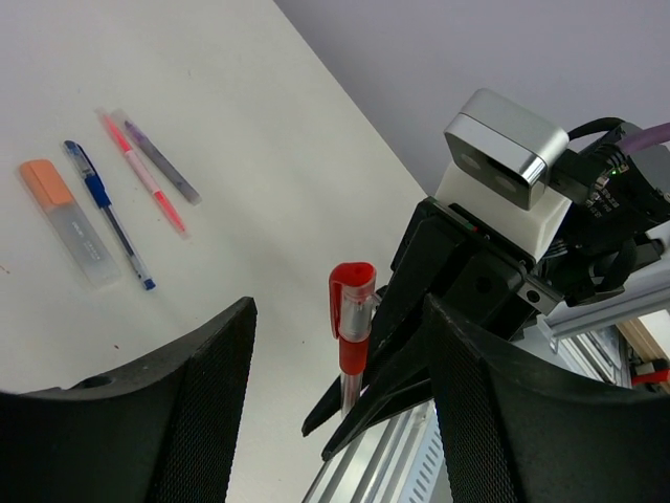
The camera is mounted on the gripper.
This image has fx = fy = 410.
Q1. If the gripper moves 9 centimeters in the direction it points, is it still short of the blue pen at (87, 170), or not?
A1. Yes

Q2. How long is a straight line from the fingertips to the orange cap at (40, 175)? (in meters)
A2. 0.306 meters

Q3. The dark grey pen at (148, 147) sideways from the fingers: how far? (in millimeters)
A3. 191 millimeters to the left

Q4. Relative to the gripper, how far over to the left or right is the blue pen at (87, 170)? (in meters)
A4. 0.223 meters to the left

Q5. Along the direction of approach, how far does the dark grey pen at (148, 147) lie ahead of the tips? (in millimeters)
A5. 263 millimeters

